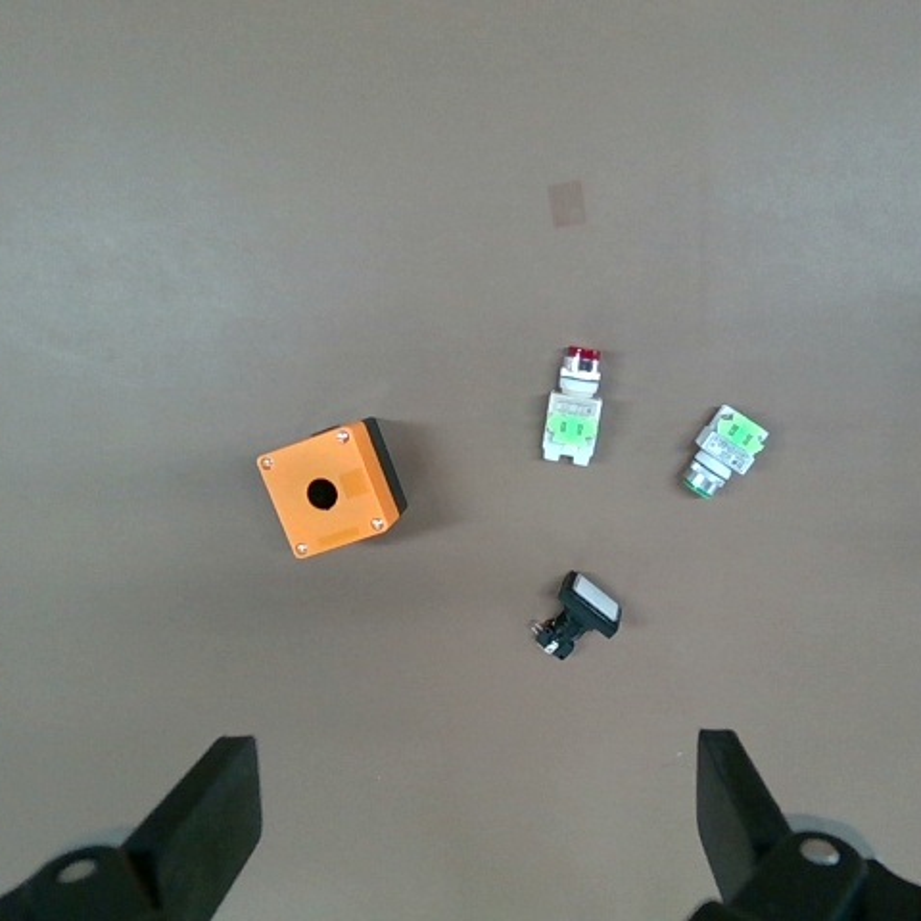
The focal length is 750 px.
Operator: how much further does the gripper need to advance to be level with the orange box at (334, 484)
Tell me briefly.
Robot: 0.346 m more.
Operator: Tell me if the tool tip is pointed at the orange box at (334, 484) with no more than 0.05 m of miss.
Robot: No.
